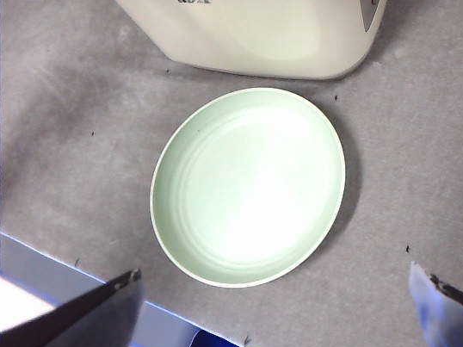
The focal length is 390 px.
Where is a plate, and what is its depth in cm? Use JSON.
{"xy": [246, 192], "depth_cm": 38.3}
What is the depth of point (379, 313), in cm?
32.0
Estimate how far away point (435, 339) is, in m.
0.117
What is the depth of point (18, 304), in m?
0.436
